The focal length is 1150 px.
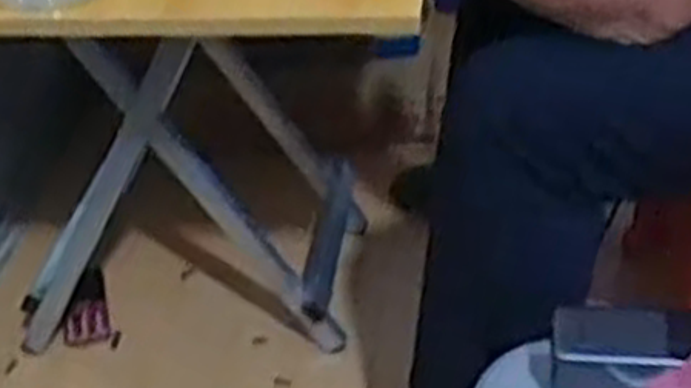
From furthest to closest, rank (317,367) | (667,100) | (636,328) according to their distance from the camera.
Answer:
1. (317,367)
2. (667,100)
3. (636,328)

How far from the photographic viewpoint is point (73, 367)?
1.37m

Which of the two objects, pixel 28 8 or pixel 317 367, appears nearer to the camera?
pixel 28 8

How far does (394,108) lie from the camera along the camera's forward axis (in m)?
1.59

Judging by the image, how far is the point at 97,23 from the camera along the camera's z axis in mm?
905

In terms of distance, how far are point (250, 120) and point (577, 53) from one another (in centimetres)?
64.4

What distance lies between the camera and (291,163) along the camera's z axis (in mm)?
1470

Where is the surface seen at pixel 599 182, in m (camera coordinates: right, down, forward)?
(0.205, -0.010, 0.930)

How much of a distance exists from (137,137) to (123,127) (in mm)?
26

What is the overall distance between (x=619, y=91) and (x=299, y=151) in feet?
2.11

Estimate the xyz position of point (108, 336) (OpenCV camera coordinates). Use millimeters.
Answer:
(-286, 171, 1390)

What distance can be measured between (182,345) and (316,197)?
0.26m

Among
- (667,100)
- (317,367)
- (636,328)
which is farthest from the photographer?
(317,367)

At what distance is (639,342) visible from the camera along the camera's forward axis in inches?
30.35

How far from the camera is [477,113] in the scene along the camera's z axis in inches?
35.67

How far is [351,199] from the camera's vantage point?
4.848ft

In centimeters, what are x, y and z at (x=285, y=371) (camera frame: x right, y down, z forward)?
(-6.9, 20.2, 131.8)

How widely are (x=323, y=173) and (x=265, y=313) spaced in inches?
7.94

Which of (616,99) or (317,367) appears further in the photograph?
(317,367)

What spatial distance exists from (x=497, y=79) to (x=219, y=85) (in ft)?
1.94

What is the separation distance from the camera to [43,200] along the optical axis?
1445mm

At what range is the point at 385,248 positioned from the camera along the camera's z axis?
1331 millimetres
